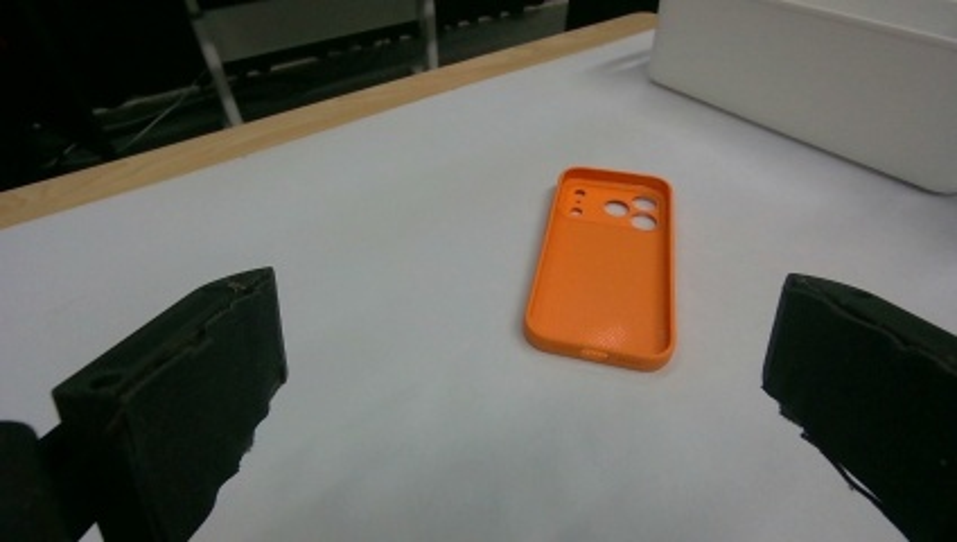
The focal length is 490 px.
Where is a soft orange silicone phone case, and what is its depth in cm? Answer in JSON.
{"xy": [599, 312], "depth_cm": 26.3}
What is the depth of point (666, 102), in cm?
44.3
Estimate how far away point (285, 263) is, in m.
0.294
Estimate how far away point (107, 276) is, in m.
0.285
